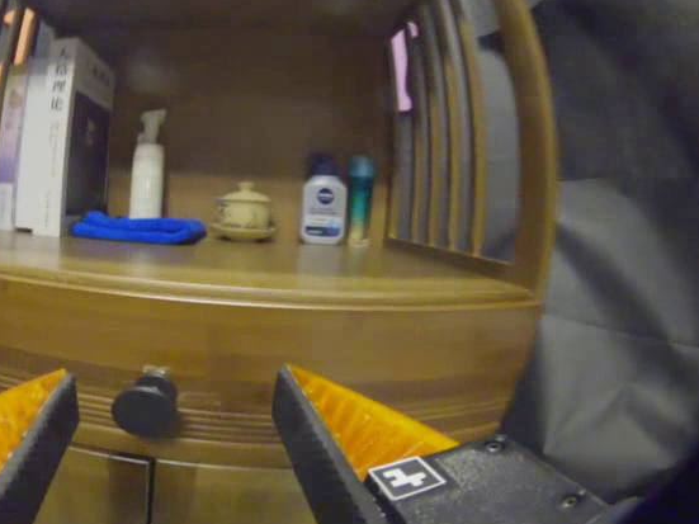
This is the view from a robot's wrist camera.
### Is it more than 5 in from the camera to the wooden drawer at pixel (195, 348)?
Yes.

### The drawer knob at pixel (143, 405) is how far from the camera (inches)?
7.5 in, roughly.

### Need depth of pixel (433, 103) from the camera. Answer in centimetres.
Depth: 45.5 cm.

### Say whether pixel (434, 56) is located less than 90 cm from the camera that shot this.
Yes.

